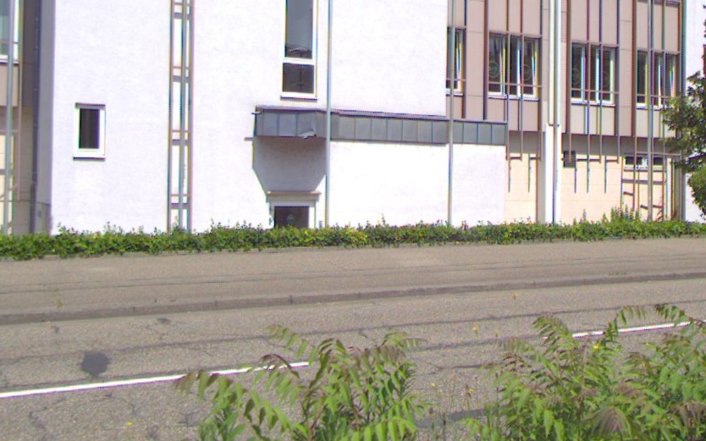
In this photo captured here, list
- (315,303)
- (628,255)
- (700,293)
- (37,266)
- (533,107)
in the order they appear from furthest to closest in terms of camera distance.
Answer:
1. (533,107)
2. (628,255)
3. (37,266)
4. (700,293)
5. (315,303)

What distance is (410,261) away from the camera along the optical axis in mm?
14337

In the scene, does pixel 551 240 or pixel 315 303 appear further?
pixel 551 240

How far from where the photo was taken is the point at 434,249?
16039 mm

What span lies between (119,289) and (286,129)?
1158 cm

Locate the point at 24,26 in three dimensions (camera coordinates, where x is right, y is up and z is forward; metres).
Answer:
(-8.91, 5.09, 22.87)

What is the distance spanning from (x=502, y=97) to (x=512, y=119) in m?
0.93

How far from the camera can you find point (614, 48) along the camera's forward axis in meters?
32.2

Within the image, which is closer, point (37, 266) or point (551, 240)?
point (37, 266)

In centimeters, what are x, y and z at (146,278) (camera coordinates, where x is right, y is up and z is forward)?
(-276, -75, 1149)

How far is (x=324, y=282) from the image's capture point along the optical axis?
11.6 m

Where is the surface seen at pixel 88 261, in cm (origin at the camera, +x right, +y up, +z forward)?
(-411, -59, 1331)

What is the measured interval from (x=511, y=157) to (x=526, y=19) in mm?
4965

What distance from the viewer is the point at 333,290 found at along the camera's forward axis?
448 inches

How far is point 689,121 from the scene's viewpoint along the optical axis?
86.1ft

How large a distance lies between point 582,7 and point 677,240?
15.1m

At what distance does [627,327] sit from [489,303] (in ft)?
7.24

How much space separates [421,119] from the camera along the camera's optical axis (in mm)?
24574

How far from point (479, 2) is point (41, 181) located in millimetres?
16196

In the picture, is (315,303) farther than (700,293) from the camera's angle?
No

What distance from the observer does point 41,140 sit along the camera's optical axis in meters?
21.0

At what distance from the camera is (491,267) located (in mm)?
13739

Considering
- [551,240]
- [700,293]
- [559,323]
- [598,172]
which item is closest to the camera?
[559,323]
